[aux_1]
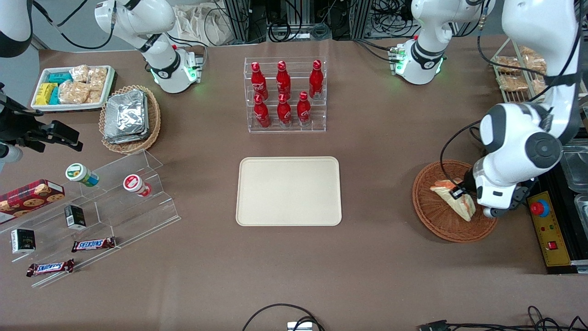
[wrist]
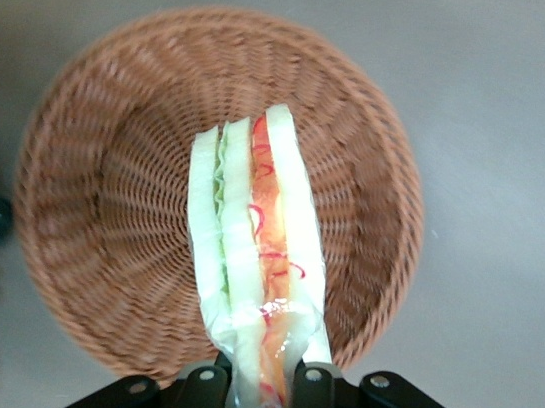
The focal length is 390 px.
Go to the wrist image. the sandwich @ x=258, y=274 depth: 13.6 centimetres
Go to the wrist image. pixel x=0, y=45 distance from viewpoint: 32.8 centimetres
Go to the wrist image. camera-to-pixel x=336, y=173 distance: 30.6 centimetres
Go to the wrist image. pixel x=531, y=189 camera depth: 30.9 centimetres
